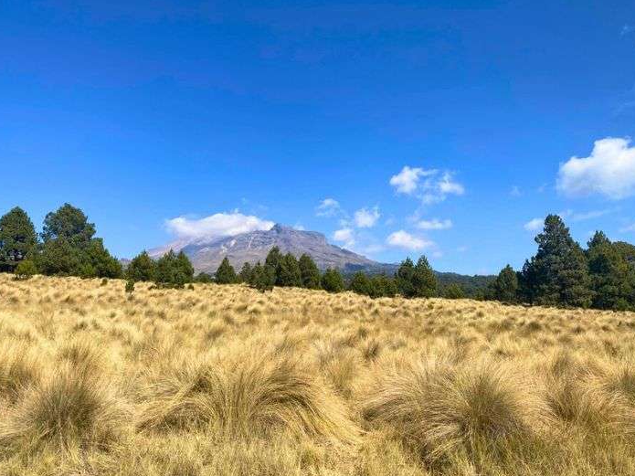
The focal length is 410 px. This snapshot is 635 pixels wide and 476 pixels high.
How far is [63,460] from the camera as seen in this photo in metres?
3.60

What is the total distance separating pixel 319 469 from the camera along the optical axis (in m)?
3.63

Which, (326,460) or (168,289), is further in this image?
(168,289)

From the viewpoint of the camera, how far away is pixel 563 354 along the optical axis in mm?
7829

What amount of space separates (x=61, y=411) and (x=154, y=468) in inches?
54.0

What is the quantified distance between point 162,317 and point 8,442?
11.3m

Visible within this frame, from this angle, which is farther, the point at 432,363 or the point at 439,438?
the point at 432,363

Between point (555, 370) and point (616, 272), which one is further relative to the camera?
point (616, 272)

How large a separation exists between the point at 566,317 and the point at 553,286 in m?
31.8

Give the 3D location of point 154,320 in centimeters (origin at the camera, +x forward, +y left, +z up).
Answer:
(1339, 521, -265)

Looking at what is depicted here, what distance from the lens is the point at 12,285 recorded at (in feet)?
86.8

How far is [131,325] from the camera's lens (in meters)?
11.0

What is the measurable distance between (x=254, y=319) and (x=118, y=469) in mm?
11858

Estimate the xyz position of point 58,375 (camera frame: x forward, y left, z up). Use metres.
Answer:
(4.49, 2.78, -1.47)

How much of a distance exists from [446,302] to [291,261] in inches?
924

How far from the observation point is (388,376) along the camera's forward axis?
5495 millimetres

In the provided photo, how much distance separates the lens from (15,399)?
4.93 meters

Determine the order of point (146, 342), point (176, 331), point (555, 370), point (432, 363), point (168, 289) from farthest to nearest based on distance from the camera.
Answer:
1. point (168, 289)
2. point (176, 331)
3. point (146, 342)
4. point (555, 370)
5. point (432, 363)

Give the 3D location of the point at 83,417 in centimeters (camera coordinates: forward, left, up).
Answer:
(418, 233, -180)

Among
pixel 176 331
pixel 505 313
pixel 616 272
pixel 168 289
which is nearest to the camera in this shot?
pixel 176 331

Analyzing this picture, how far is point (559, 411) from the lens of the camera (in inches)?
184

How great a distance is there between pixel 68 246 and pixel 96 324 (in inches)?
2470

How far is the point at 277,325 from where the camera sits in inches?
529
